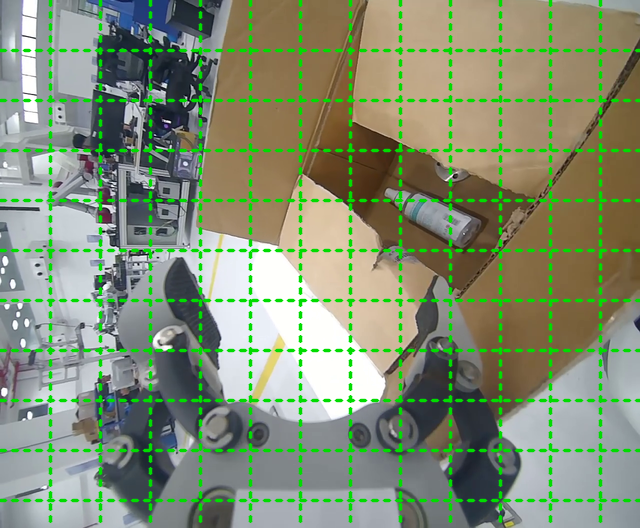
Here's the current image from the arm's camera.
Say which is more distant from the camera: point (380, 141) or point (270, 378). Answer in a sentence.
Between point (380, 141) and point (270, 378), the one lying at greater depth is point (270, 378).
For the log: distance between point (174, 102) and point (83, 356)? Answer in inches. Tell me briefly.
The distance from point (174, 102) to point (83, 356) is 204.6 in.
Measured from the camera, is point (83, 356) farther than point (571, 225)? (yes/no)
yes
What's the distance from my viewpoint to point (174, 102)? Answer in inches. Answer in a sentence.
From the viewpoint of this photo, point (174, 102) is 104.1 in away.
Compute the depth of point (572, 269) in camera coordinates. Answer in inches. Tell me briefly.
The z-distance from the camera to point (572, 269) is 4.6 in.
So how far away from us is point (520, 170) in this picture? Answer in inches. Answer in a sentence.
The distance from the camera to point (520, 170) comes out to 6.6 in.
